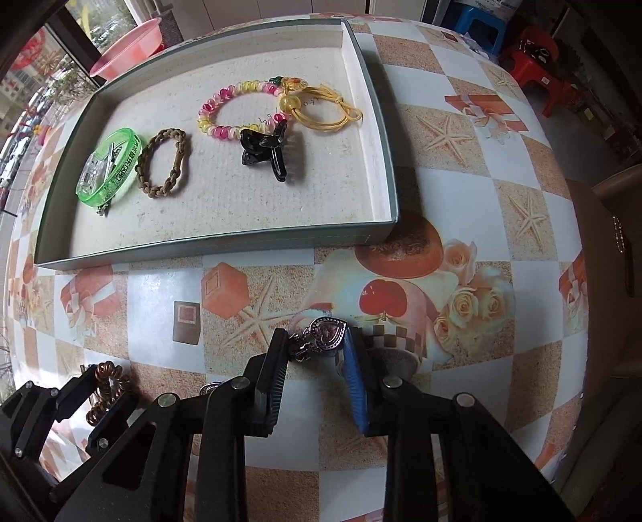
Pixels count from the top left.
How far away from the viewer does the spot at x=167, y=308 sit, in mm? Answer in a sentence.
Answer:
The depth of the spot at x=167, y=308 is 134 mm.
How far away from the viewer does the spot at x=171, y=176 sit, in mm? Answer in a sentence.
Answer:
The depth of the spot at x=171, y=176 is 132 mm.
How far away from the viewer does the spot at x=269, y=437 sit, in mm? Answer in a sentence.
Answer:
The depth of the spot at x=269, y=437 is 121 mm.
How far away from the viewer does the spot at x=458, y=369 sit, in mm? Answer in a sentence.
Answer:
The depth of the spot at x=458, y=369 is 121 mm.
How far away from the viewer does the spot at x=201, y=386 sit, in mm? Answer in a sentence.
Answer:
The depth of the spot at x=201, y=386 is 127 mm.
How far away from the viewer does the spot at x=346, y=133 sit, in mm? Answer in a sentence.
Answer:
The depth of the spot at x=346, y=133 is 141 mm.
